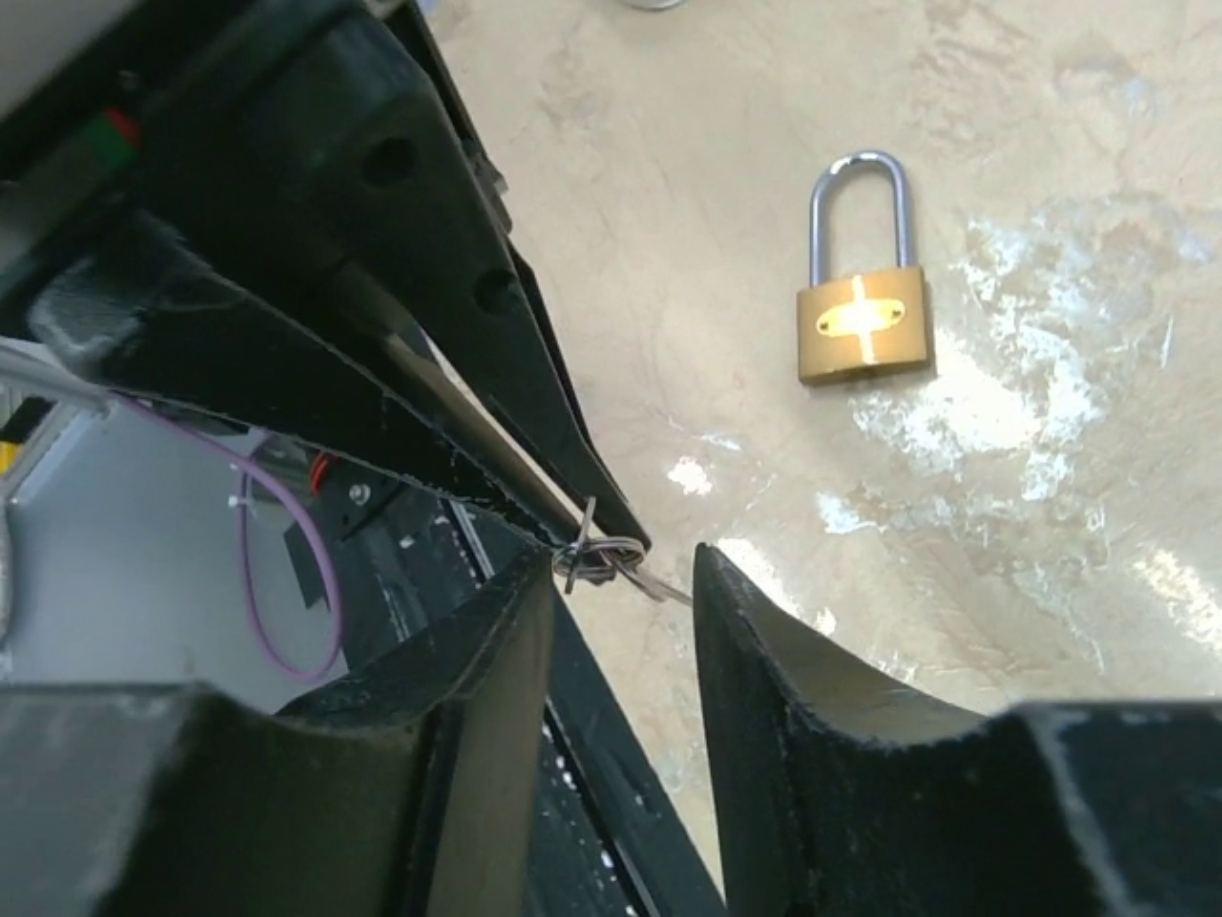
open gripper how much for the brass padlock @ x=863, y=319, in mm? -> Approx. 48 mm
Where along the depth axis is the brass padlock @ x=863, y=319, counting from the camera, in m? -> Approx. 0.331 m
